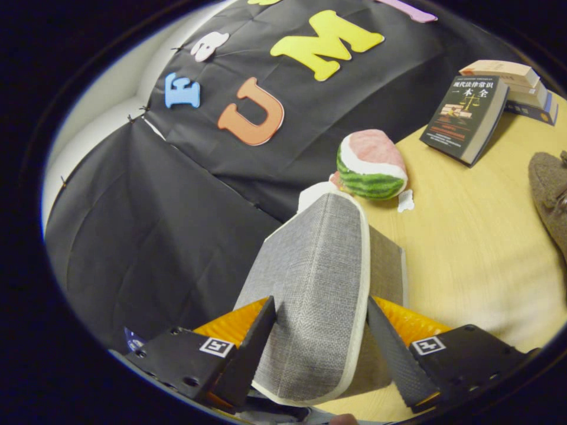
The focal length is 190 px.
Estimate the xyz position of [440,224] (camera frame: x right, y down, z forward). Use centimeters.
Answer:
(24.8, 2.2, 22.7)

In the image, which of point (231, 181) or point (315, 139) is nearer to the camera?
point (315, 139)

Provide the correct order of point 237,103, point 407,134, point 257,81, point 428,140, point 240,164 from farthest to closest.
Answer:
point 240,164 → point 237,103 → point 257,81 → point 407,134 → point 428,140

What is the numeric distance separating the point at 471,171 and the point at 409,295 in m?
0.28

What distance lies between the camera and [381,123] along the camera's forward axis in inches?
21.40

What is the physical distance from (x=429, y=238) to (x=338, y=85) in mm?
639

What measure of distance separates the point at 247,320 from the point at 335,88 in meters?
0.75

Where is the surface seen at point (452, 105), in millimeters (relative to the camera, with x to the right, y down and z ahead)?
(358, -294, 228)

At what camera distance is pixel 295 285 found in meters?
0.14

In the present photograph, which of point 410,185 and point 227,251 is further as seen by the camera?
point 227,251

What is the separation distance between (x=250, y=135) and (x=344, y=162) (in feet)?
1.90

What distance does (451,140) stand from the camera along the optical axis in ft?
0.79

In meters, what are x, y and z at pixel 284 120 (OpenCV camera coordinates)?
(-0.014, -0.429, 0.697)

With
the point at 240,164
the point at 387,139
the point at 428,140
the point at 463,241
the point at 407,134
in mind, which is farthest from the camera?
the point at 240,164

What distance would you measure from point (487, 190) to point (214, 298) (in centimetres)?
112.9

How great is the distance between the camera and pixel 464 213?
0.19 meters

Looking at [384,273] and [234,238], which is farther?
[234,238]

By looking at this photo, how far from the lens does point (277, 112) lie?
68.1 centimetres

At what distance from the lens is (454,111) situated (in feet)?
0.73

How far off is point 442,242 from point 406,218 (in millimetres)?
114

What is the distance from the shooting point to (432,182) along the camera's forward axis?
29.8cm

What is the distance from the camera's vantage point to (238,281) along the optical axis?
93.2 cm

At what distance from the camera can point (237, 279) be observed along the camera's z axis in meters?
0.93
